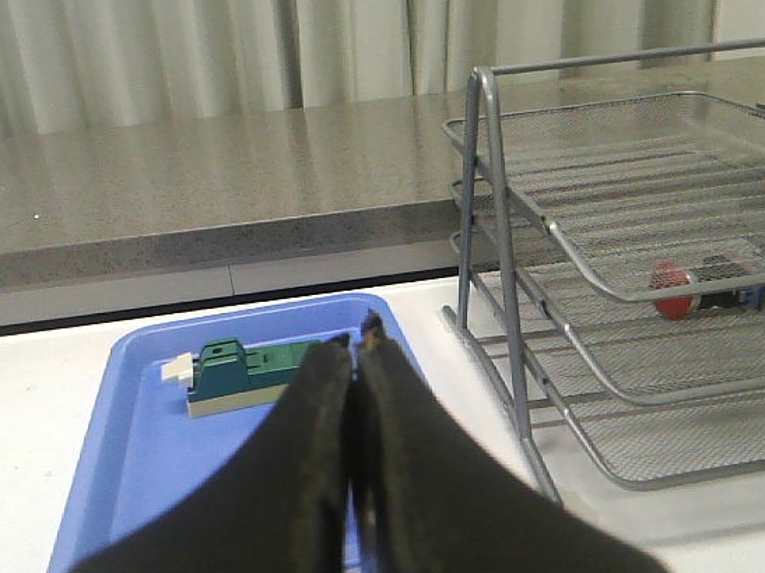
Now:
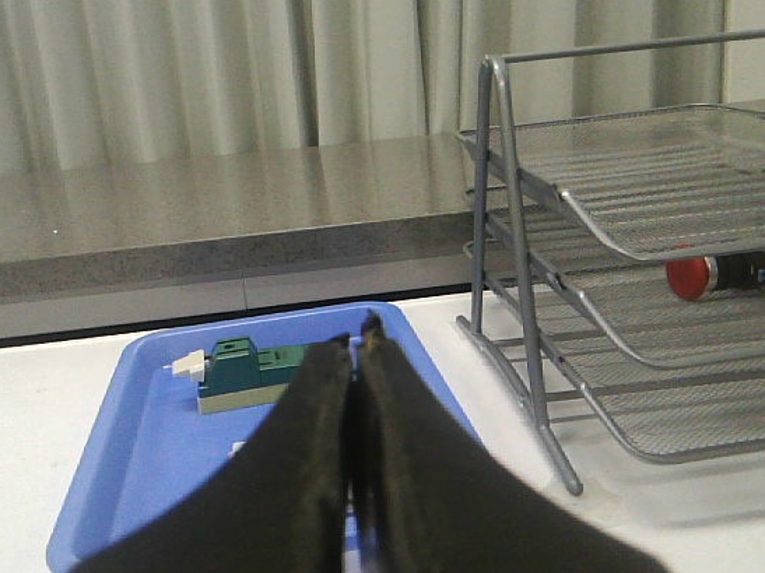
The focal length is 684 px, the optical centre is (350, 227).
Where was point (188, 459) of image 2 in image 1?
[180, 468]
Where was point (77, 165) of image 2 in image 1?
[56, 129]
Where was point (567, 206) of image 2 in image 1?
[554, 238]
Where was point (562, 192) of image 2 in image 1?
[550, 224]
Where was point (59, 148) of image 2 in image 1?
[36, 112]
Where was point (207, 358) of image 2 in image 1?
[195, 361]
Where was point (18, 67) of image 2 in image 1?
out of view
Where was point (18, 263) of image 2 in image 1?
[1, 255]
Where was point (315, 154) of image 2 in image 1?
[300, 119]
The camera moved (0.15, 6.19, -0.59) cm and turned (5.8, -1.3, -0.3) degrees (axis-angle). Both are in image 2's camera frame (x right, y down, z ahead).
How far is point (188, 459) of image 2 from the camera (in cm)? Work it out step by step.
In image 1: (180, 468)
Lens distortion: small
Without the rotation = (180, 468) rotated by (-5.8, 1.3, 0.3) degrees = (188, 546)
Parallax in y = 546 - 459 = 87 px
Pixels from centre = 546 - 227 = 319 px
Depth = (focal length · move down - pixels from centre · move ahead) / parallax = (684 · 6.19 - 319 · (-0.59)) / 87 = (4233.96 - (-188.21)) / 87 = 4422.17 / 87 = 50.8 cm
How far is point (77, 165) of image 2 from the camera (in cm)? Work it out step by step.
In image 1: (56, 129)
Lens distortion: small
Without the rotation = (56, 129) rotated by (-5.8, 1.3, 0.3) degrees = (77, 198)
Parallax in y = 198 - 165 = 33 px
Pixels from centre = 198 - 227 = -29 px
Depth = (focal length · move down - pixels from centre · move ahead) / parallax = (684 · 6.19 - (-29) · (-0.59)) / 33 = (4233.96 - 17.11) / 33 = 4216.85 / 33 = 127.8 cm
